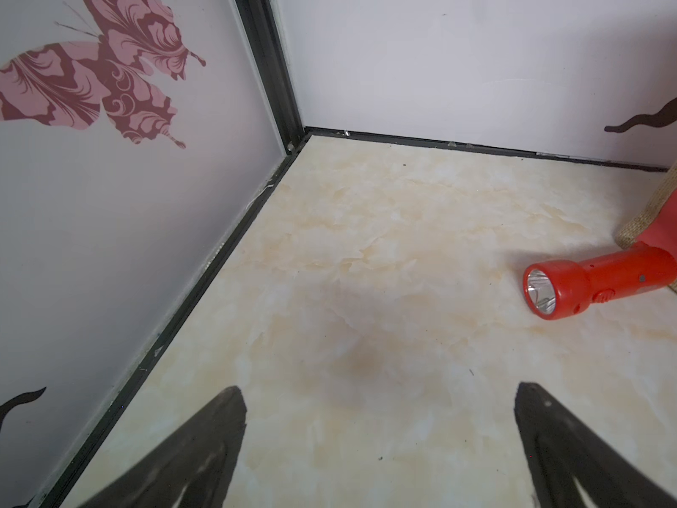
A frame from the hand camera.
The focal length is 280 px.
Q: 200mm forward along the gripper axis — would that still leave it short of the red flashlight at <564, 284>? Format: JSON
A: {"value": false}
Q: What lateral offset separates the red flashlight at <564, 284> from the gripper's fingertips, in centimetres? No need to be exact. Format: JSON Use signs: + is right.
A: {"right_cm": 14}
